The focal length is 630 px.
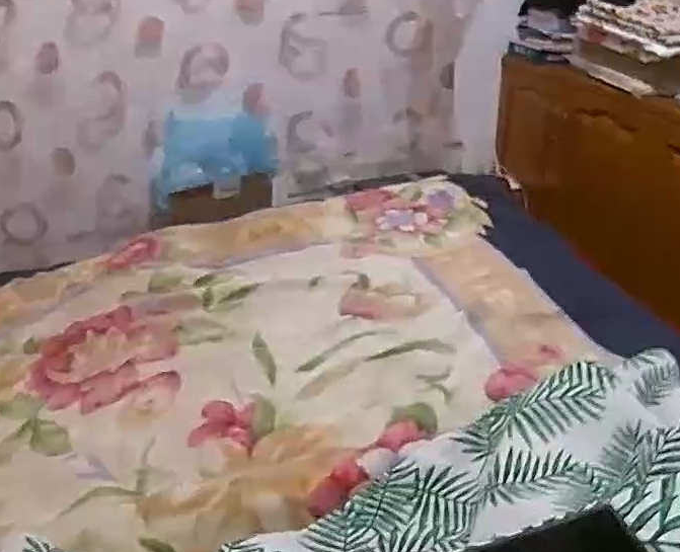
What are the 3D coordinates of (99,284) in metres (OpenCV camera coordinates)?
(-0.467, -0.007, 1.152)

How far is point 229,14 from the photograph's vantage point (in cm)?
177.1

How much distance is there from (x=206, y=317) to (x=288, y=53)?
1.139 m

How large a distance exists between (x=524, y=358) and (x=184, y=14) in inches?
57.93

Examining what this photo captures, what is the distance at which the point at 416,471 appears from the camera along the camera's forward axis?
625 millimetres

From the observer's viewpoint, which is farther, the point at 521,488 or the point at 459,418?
the point at 459,418

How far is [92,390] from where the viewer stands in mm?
865

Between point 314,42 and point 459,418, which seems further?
point 314,42

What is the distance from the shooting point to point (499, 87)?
210.8 cm

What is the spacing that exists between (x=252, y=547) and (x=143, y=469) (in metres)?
0.219

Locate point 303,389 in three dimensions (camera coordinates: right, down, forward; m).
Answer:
(-0.049, 0.147, 0.818)

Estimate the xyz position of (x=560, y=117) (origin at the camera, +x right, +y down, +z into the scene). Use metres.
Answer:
(0.645, -0.512, 1.815)

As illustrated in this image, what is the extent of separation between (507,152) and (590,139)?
0.464 meters

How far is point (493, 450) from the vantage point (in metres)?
0.612

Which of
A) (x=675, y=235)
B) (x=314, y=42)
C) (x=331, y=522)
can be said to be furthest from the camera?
(x=314, y=42)

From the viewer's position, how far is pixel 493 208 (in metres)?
1.318

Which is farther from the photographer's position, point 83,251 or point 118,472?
point 83,251

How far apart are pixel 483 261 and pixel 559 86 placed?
3.173 feet

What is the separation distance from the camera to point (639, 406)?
577 mm

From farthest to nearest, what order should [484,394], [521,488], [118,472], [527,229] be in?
[527,229] → [484,394] → [118,472] → [521,488]

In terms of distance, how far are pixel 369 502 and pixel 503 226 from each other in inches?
31.32

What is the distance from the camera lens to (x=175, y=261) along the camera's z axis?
118.8cm

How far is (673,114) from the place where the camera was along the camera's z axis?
1368 mm
